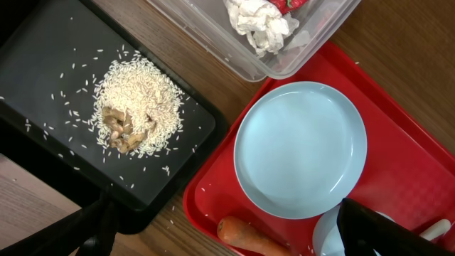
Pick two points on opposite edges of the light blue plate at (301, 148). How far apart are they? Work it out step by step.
True size ≈ 18.6 cm
Edges: (250, 199), (349, 101)
Apparent size = √((349 − 250)² + (199 − 101)²) = 139 px
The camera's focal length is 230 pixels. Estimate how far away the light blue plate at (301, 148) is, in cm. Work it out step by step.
Distance from the camera = focal length × true size / apparent size = 230 × 18.6 / 139 = 30.8 cm
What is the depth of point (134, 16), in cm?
27.9
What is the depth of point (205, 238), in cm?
32.6
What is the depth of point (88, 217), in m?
0.077
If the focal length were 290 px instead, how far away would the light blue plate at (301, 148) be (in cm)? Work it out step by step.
Distance from the camera = focal length × true size / apparent size = 290 × 18.6 / 139 = 38.8 cm
